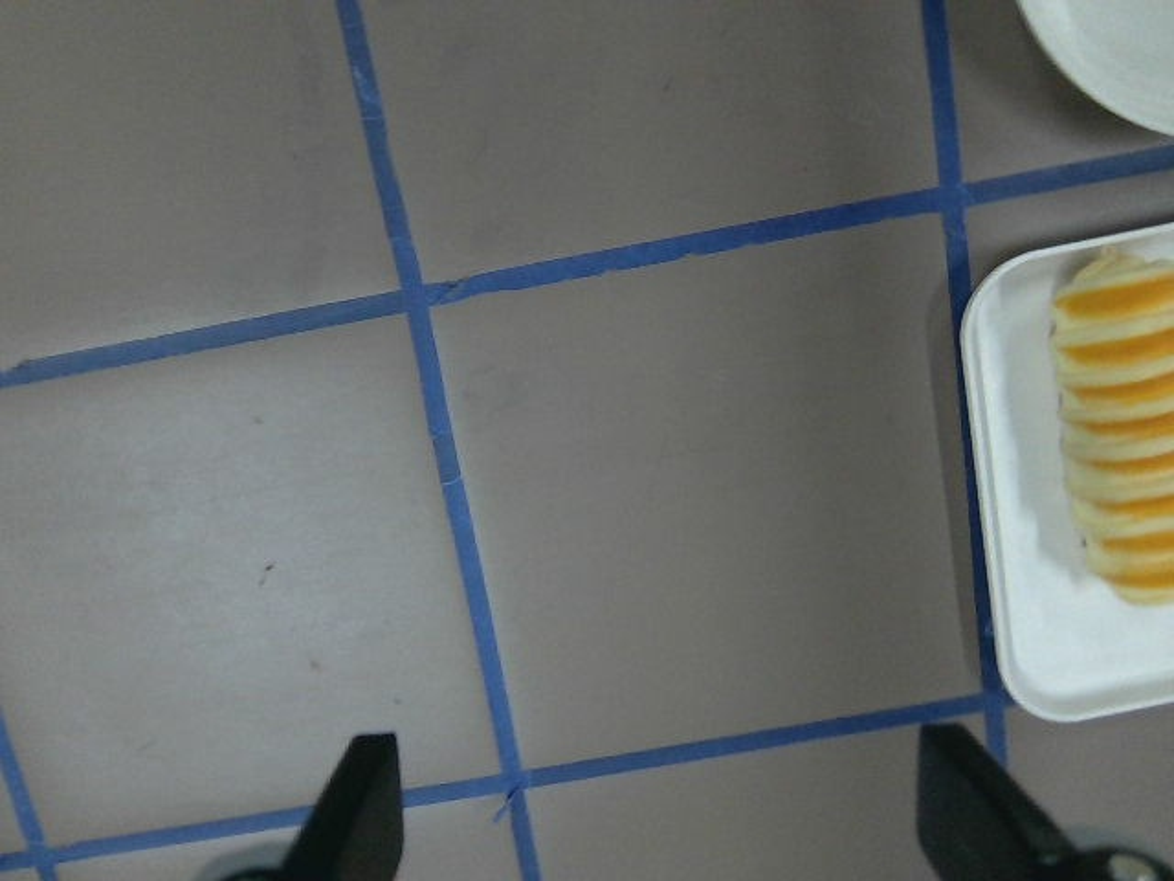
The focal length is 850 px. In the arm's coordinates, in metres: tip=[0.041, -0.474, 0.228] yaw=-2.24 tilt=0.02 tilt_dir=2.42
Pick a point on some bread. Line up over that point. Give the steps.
Bread: pixel (1114, 311)
Going straight down, the gripper lands at: (618, 497)
Error right in the picture ≈ 0.198 m
Error up in the picture ≈ 0.082 m
Picture right, in the arm's axes = (cos(yaw), sin(yaw)) = (cos(-2.24), sin(-2.24)) = (-0.620, -0.784)
Picture up, in the arm's axes = (-sin(yaw), cos(yaw)) = (0.784, -0.620)
Move = error right × picture right + error up × picture up = 0.198 × (-0.620, -0.784) + 0.082 × (0.784, -0.620) = (-0.058, -0.206) m
New position = tip + move = (0.041, -0.474) + (-0.058, -0.206) = (-0.017, -0.680) m
Length of the move = √((-0.058)² + (-0.206)²) = 0.214 m
Lined up before the move (within 0.02 m)? 0.214 ≥ 0.02, so no
